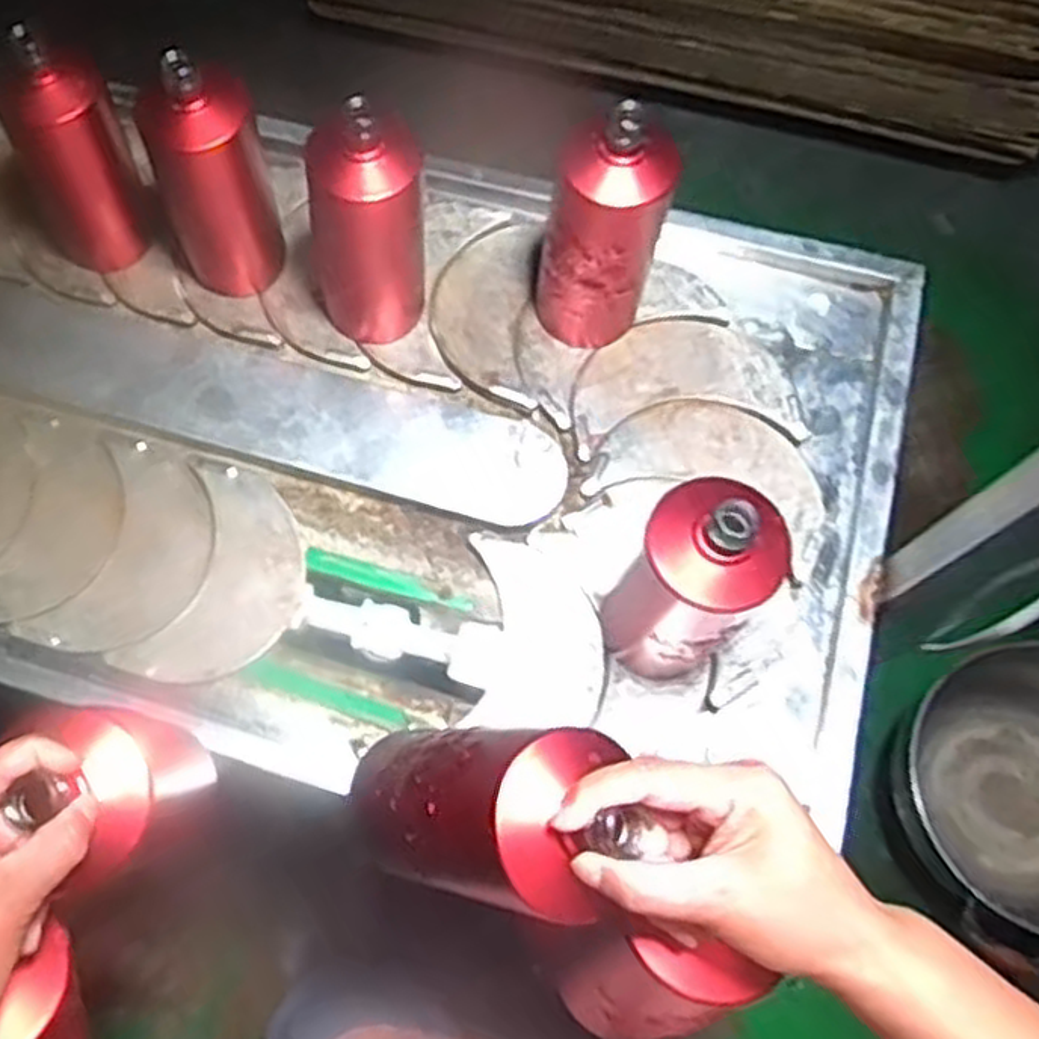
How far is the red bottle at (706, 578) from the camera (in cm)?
66.8
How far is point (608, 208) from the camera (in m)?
0.726
